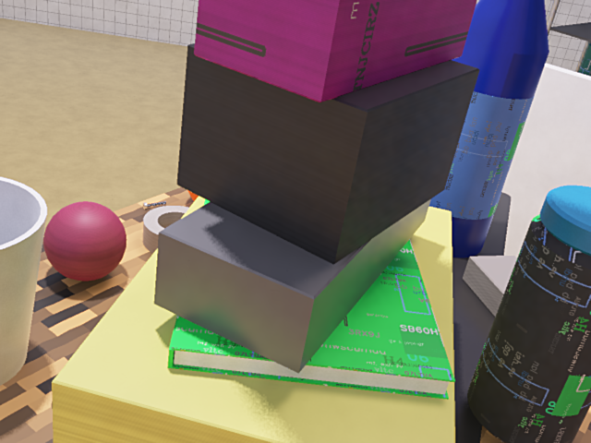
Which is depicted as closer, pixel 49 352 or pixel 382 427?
pixel 382 427

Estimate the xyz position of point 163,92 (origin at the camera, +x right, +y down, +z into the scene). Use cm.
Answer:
(-54.6, -53.4, 275.5)

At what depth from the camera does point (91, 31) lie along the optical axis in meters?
3.381

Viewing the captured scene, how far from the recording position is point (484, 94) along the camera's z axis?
1.725 feet

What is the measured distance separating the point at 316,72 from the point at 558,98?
2.229ft

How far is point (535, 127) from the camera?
0.864m

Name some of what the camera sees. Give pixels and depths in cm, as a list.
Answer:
- box (320, 151): 26.9 cm

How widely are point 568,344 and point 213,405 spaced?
0.652 feet

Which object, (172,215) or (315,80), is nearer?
(315,80)

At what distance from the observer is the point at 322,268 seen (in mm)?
281

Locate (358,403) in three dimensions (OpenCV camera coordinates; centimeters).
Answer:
(2.7, 7.9, 28.7)

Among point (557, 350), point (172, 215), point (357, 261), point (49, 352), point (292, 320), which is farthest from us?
point (172, 215)

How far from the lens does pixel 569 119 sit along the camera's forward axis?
83.5cm

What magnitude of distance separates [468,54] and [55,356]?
1.228 ft

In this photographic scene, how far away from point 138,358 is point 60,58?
2.919m

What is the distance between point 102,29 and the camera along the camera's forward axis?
3377 millimetres

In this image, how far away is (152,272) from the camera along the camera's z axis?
348 millimetres

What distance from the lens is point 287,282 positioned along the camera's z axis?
0.878 ft
